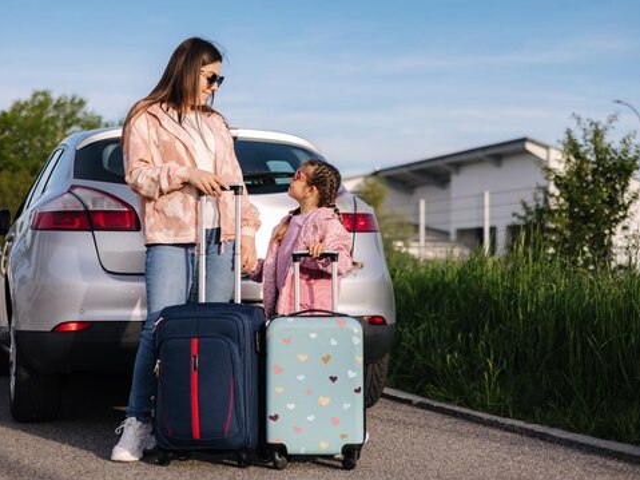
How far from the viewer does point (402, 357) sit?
7.80 m

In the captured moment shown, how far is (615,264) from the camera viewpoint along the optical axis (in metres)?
7.65

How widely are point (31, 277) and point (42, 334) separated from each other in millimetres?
312

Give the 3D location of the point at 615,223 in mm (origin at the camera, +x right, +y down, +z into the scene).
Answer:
(3780, -205, 13761)

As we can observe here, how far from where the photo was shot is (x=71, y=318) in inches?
205

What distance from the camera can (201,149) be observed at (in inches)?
196

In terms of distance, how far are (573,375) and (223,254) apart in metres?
2.37

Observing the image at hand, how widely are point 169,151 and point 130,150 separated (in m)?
0.18

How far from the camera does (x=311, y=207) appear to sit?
17.5 ft

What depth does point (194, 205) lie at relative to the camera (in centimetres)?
494

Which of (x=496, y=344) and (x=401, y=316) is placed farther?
(x=401, y=316)

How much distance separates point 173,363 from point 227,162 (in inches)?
40.6

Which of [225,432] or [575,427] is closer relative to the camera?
[225,432]

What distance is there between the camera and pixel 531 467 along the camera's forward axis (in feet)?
15.8

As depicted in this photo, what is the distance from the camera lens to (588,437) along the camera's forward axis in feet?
17.6

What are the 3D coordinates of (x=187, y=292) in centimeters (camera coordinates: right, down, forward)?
(-63, 25, 507)

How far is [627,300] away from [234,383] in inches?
113

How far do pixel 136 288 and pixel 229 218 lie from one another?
63 centimetres

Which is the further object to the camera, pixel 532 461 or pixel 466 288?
pixel 466 288

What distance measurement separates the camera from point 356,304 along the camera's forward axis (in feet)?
18.3

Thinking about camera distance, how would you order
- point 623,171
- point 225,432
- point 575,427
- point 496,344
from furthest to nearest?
1. point 623,171
2. point 496,344
3. point 575,427
4. point 225,432

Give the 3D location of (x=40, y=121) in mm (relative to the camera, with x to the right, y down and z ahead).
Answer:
(-16450, -7005, 62999)

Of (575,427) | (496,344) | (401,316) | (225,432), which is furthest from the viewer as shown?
(401,316)
